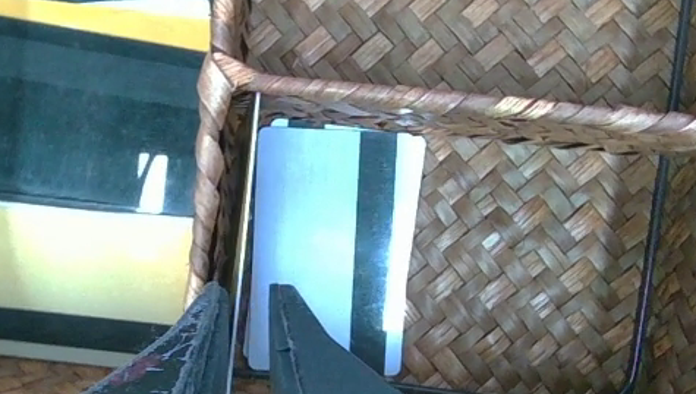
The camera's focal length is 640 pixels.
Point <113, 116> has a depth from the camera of 20 cm.
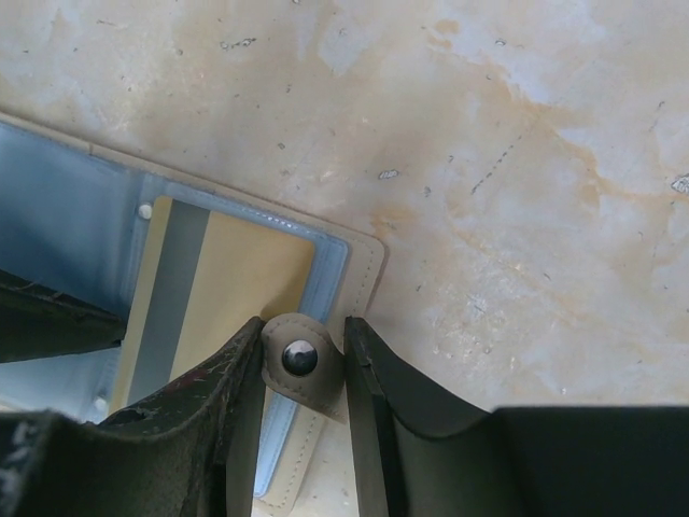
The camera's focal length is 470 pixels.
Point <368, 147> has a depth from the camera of 15 cm.
